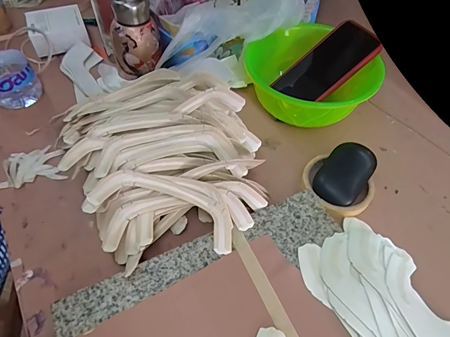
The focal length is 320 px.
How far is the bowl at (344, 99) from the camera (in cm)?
47.6
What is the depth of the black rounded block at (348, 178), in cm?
41.4
